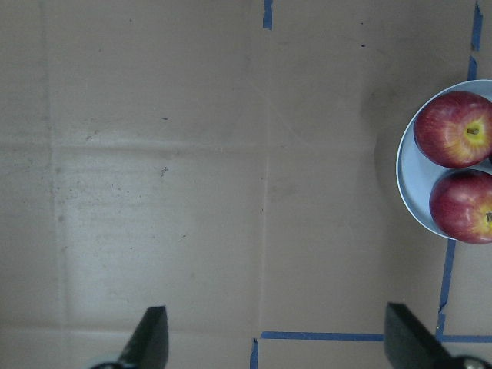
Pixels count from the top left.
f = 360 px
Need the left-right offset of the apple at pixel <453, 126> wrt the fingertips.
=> My estimate is 186 mm right.
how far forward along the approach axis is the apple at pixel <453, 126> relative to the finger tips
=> 196 mm forward.
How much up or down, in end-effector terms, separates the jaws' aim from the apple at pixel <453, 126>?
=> Nudge it 95 mm up.
